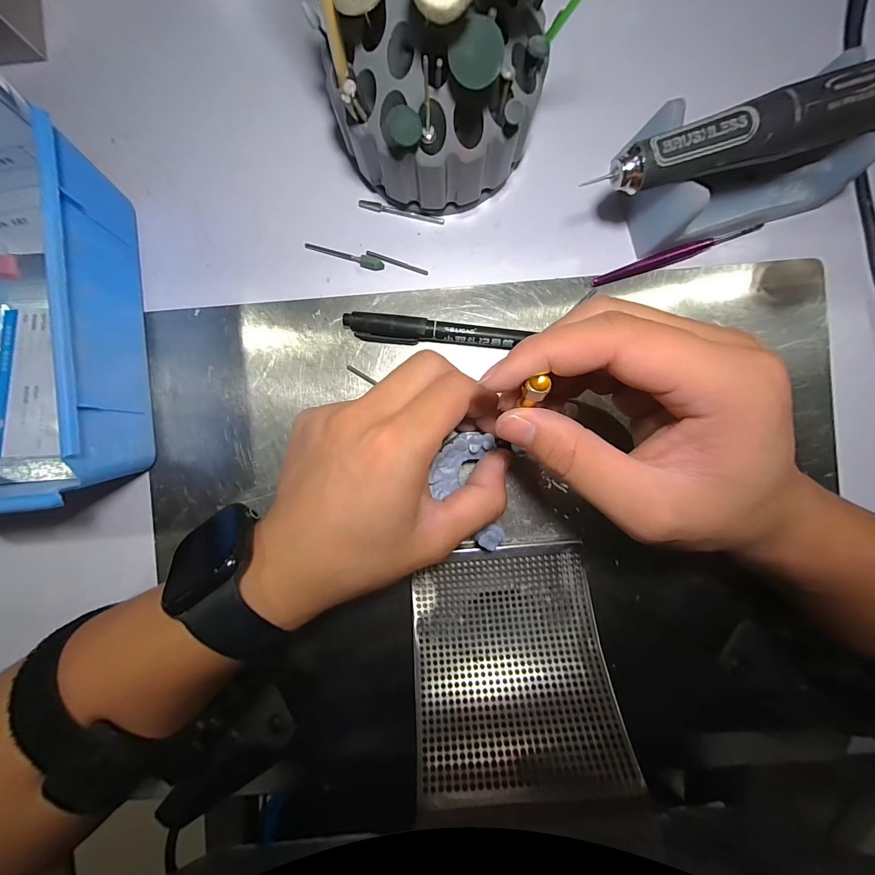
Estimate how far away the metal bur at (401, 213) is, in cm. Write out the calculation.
Endpoints: (358, 202), (444, 223)
Real size ≈ 5.1 cm
Size in pixels = √((444 − 358)² + (223 − 202)²) = 89 px
Focal length ≈ 380 px
Depth = focal length × real size / size in pixels = 380 × 5.1 / 89 = 21.8 cm
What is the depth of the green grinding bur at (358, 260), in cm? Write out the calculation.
Endpoints: (304, 245), (384, 266)
Real size ≈ 4.7 cm
Size in pixels = √((384 − 304)² + (266 − 245)²) = 83 px
Depth = focal length × real size / size in pixels = 380 × 4.7 / 83 = 21.5 cm
